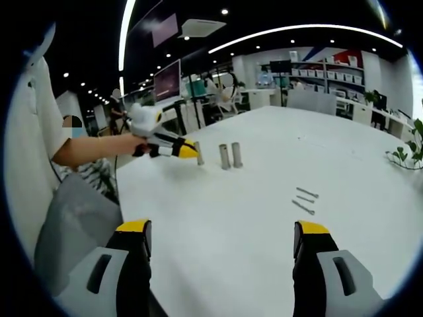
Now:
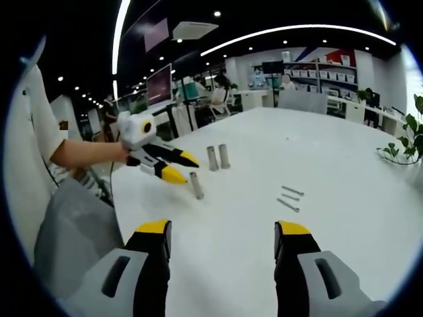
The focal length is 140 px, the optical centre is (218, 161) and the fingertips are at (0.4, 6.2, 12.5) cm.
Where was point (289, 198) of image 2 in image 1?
[304, 199]
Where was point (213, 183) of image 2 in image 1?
[225, 181]
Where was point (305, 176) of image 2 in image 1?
[318, 178]
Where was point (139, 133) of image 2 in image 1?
[152, 122]
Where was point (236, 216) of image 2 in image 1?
[251, 217]
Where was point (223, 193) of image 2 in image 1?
[237, 193]
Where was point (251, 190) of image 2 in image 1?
[265, 190]
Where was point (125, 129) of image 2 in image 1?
[137, 118]
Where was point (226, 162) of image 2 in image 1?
[238, 161]
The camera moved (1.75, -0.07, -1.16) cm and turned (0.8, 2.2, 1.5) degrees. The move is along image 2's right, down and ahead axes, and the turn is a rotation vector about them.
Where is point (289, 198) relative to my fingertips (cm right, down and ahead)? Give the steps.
Match in image 1: (304, 199)
Lens distortion: too large to triangulate
Depth by eye: about 24.5 cm
Right of the camera: about 14.0 cm
Down from the camera: about 7.3 cm
From the fingertips = (right, down, depth) - fingertips = (14.0, 7.3, 24.5) - (0.4, 6.2, 12.5) = (13.6, 1.1, 12.0) cm
If I closed now, would that point be between the fingertips? no
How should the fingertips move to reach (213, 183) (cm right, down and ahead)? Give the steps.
Match in image 1: (225, 181)
Lens distortion: small
Corrected for the turn = (225, 181) rotated by (-0.8, -2.2, -1.5) degrees = (220, 183)
Disparity in x = 220 - 213 = 7 px, too small to triangulate
Depth by eye: about 33.1 cm
Right of the camera = (x - centre x) * depth / focal length = (213 - 218) * 33.1 / 140 = -1.2 cm
Down from the camera = (y - centre y) * depth / focal length = (183 - 161) * 33.1 / 140 = 5.2 cm
From the fingertips = (right, down, depth) - fingertips = (-1.2, 5.2, 33.1) - (0.4, 6.2, 12.5) = (-1.6, -1.0, 20.6) cm
If I closed now, would that point be between the fingertips? no
